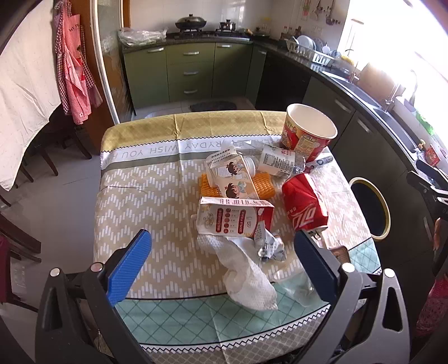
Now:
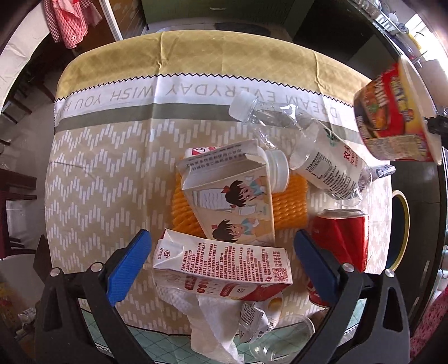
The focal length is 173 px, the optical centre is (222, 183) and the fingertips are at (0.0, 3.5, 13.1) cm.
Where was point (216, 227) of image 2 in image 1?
[226, 188]
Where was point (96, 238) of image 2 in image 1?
[148, 227]
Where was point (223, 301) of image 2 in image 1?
[241, 238]
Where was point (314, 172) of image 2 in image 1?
[267, 163]
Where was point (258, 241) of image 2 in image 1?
[249, 197]
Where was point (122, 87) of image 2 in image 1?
[156, 146]
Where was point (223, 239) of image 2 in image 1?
[231, 197]
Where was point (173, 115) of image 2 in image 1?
[192, 158]
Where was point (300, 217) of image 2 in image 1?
[270, 191]
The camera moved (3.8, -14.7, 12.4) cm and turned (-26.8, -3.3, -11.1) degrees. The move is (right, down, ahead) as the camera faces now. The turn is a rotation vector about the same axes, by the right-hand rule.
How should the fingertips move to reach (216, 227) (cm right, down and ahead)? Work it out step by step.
Match in image 1: (226, 188)
Lens distortion: small
Without the rotation = (226, 188) rotated by (26.8, 3.3, 11.1) degrees = (244, 104)
Disparity in y = 104 - 227 = -123 px
Pixels from centre = 104 - 183 = -79 px
Depth = (focal length * move down - pixels from centre * move ahead) / disparity = (173 * (-14.7) - (-79) * 12.4) / (-123) = (-2543.1 - (-979.6)) / (-123) = -1563.5 / (-123) = 12.7 cm
Right of the camera = (x - centre x) * depth / focal length = (216 - 222) * 12.7 / 173 = -0.4 cm
Down from the camera = (y - centre y) * depth / focal length = (227 - 183) * 12.7 / 173 = 3.2 cm
From the fingertips = (right, down, depth) - fingertips = (-0.4, 3.2, 12.7) - (0.0, 3.5, 13.1) = (-0.4, -0.3, -0.4) cm
Between the fingers? yes
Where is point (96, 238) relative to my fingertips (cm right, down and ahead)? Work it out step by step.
Match in image 1: (148, 227)
Lens distortion: too large to triangulate
Depth by eye: about 15.8 cm
Right of the camera: about -15.0 cm
Down from the camera: about 6.6 cm
From the fingertips = (right, down, depth) - fingertips = (-15.0, 6.6, 15.8) - (0.0, 3.5, 13.1) = (-15.0, 3.1, 2.7) cm
Between the fingers? no
